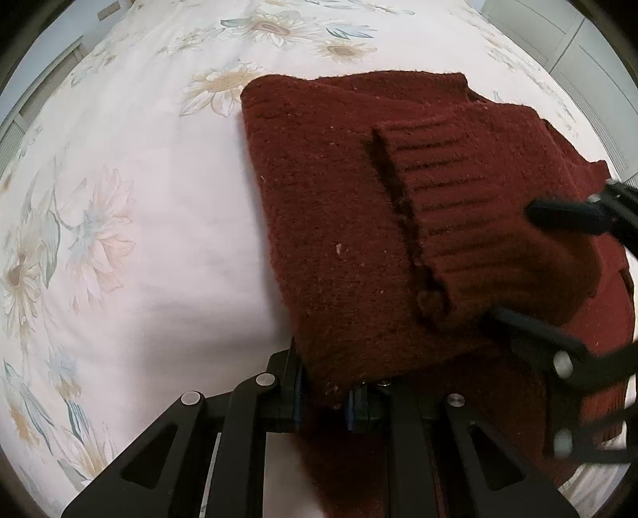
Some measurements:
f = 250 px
How far off is the spot at pixel (281, 221) from whoever took this picture? A rough figure will do.
Answer: approx. 10 centimeters
How far off is the dark red knitted sweater at (339, 207) from whoever took this picture? A rough figure will do.
Answer: approx. 10 centimeters
How far off is the bed at (139, 199) from whoever took this picture? A rough figure will do.
Answer: approx. 13 centimeters
How far off is the spot at pixel (339, 393) from whoever took this picture? A rough figure will do.
Answer: approx. 8 centimeters
How far off is the spot at pixel (495, 243) from whoever took this picture? A rough figure will do.
Answer: approx. 8 centimeters
How far off is the spot at pixel (445, 144) from whoever took this picture? A rough figure will do.
Answer: approx. 10 centimeters
